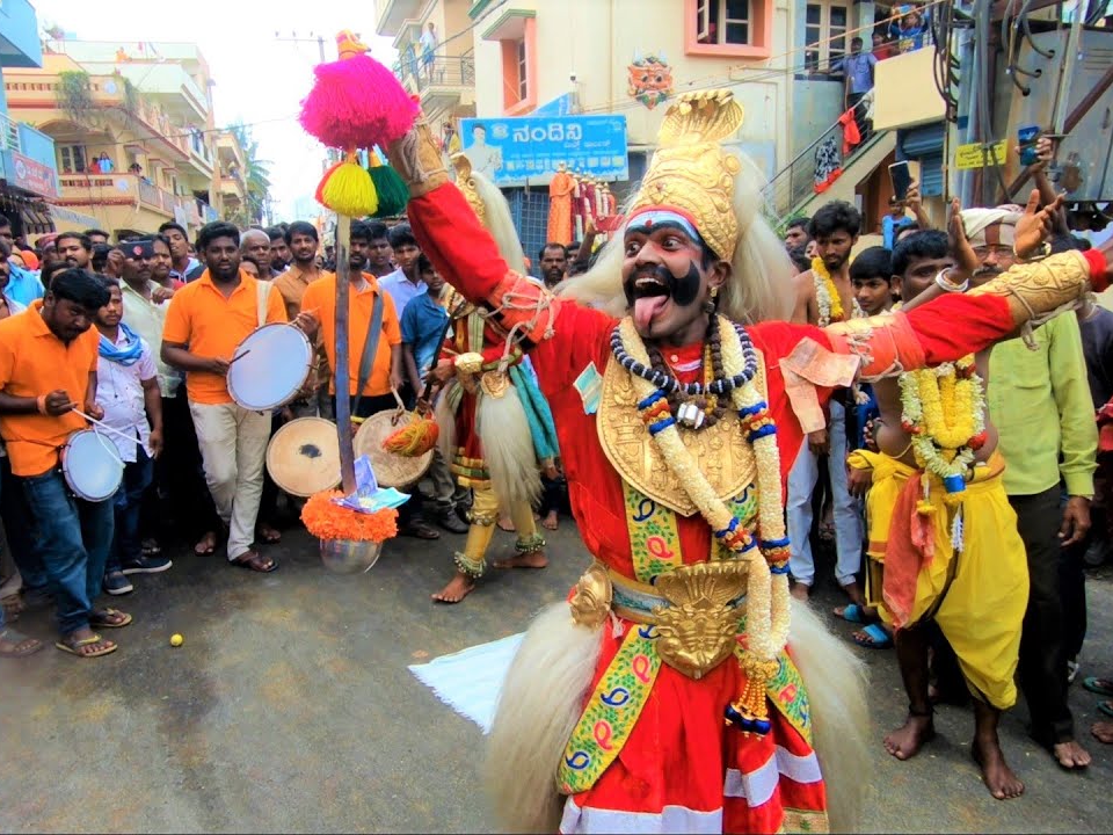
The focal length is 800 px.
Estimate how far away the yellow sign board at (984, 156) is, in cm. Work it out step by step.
Opposite edges: (953, 157), (1007, 152)
Actual size ≈ 33.2 cm
Size in the image = √((1007 - 953)² + (157 - 152)²) = 54 px
Distance from the camera = focal length · actual size / size in the image = 800 · 33.2 / 54 = 491.9 cm
